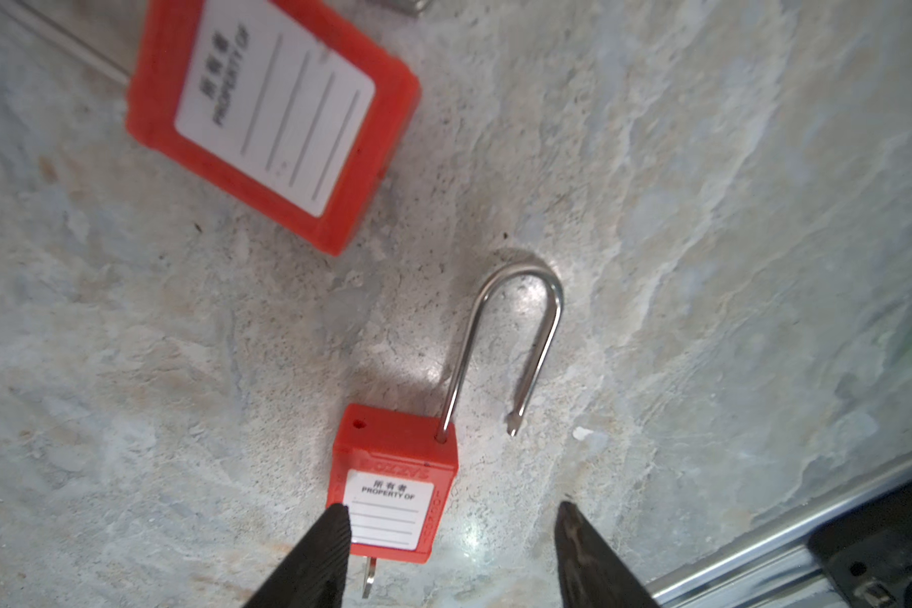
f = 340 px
Does the keyed red padlock lie left or right of the jaws?
Options: left | right
Answer:
left
In the gripper frame, how far must I translate up or down so I'm aligned with the keyed red padlock?
Answer:
Up by 0.4 inches.
What is the lateral distance, with direction, from the gripper tips to the white paper label seen at (x=277, y=100)?
Options: right by 1.2 inches | left by 1.2 inches
Answer:
left by 1.2 inches
